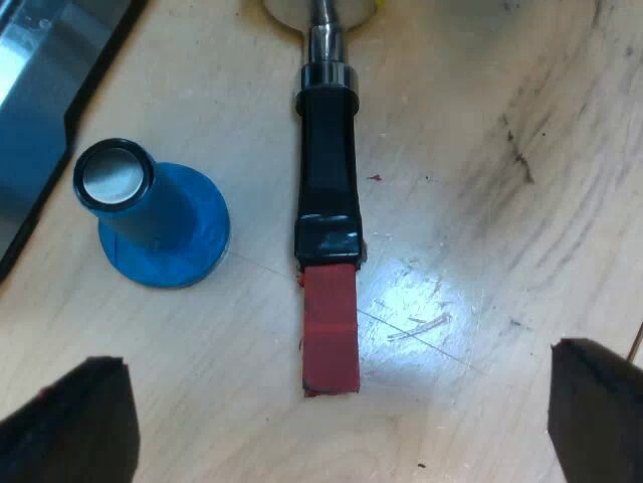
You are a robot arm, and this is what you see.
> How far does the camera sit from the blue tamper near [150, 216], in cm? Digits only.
19.9
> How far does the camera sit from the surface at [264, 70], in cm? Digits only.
26.7
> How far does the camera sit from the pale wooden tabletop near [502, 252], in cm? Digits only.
25.3
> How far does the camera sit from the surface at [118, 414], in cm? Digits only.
10.8
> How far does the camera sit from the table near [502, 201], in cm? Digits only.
25.6
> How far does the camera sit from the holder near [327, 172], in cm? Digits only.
23.3
